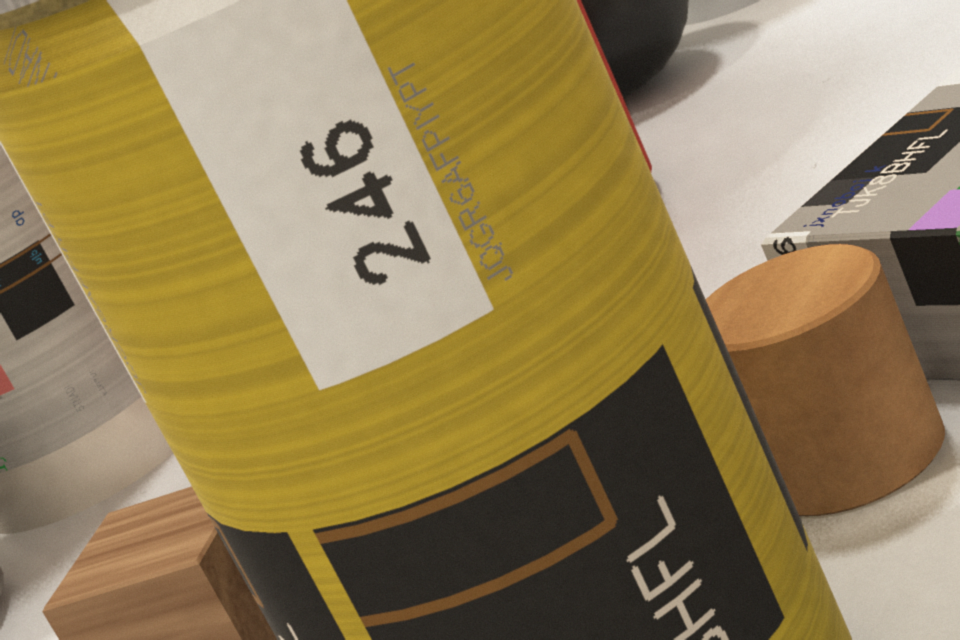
Tell me the distance from the viewpoint to the cylinder at pixel (830, 375). (in cm) Roughly is fine. Just the number. Answer: 27
Camera-to-spot at (141, 543) range, in cm? Roughly is fine. Just the number. Answer: 30
Distance between the spot at (141, 543) and the cylinder at pixel (830, 375) please
(in cm) Roughly is fine. Just the number. Answer: 11
I want to know how far the spot at (568, 59) is from the camera. (in cm) Roughly is fine. Just the number. Answer: 20
Can you tell how far the spot at (338, 180) is from the camera, in cm? Roughly is fine. Just the number. Answer: 18
